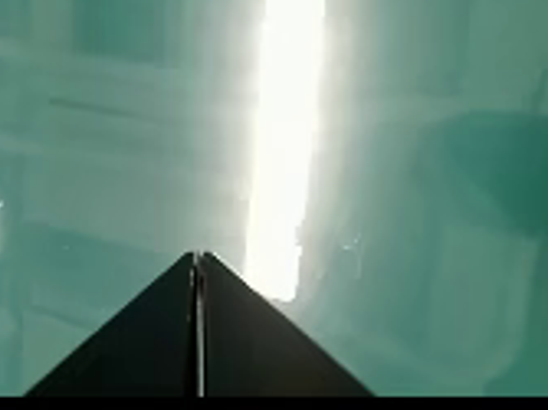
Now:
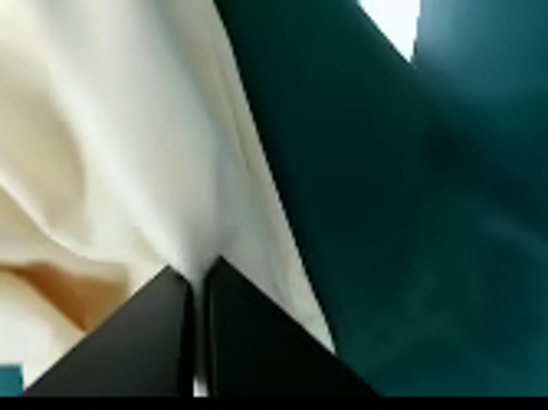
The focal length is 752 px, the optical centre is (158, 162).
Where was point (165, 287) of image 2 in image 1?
on the gripper
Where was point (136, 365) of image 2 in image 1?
on the gripper
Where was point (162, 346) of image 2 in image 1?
on the gripper
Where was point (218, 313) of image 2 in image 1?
on the gripper
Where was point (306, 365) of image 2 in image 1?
on the gripper
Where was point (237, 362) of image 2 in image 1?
on the gripper
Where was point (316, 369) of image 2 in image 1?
on the gripper
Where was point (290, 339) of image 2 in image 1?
on the gripper
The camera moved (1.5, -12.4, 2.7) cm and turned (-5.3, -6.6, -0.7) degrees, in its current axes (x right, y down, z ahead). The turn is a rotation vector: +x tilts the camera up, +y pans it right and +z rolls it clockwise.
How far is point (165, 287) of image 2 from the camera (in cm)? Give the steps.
In image 1: it moves with the camera, so can't triangulate
Estimated depth ≈ 14.5 cm
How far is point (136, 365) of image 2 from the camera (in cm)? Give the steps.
In image 1: it moves with the camera, so can't triangulate
Estimated depth ≈ 11.2 cm
